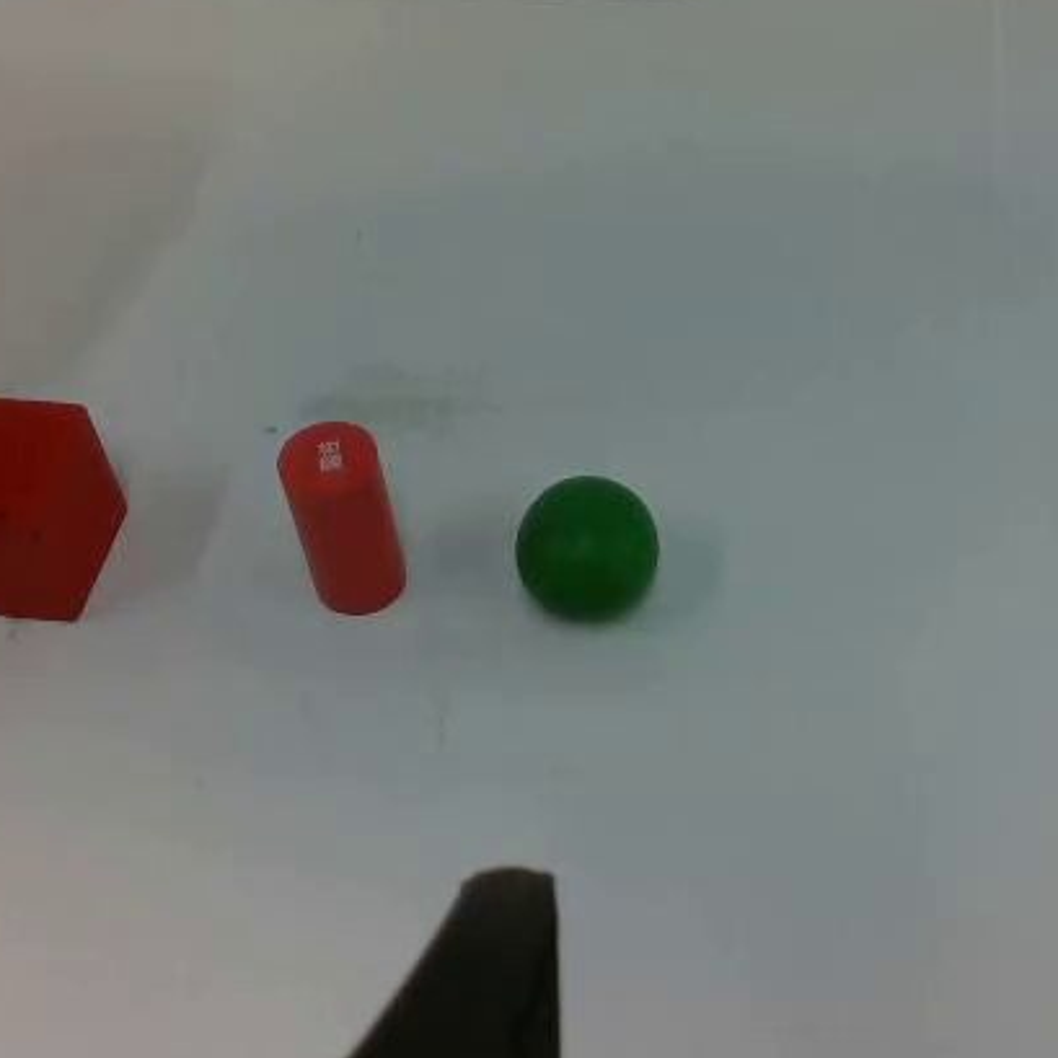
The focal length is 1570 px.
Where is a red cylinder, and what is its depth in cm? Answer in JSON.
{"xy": [329, 466], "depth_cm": 44.7}
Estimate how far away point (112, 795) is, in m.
0.45
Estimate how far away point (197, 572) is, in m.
0.50
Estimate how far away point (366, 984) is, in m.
0.41
